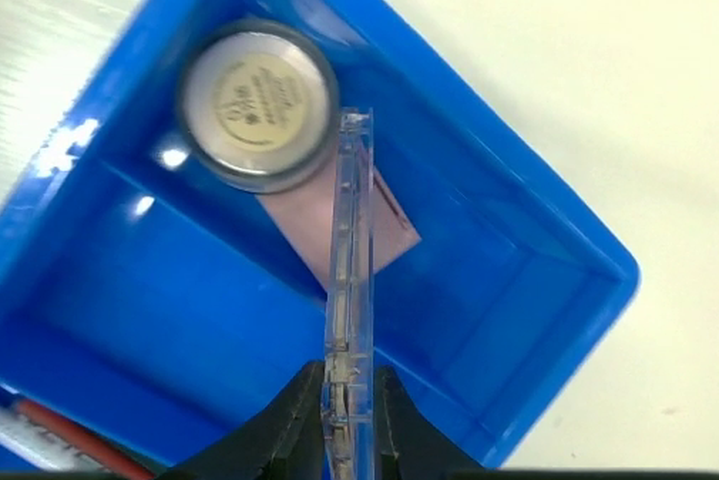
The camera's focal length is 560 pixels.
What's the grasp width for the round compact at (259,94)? about 0.059m
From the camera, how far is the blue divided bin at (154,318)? about 0.250m
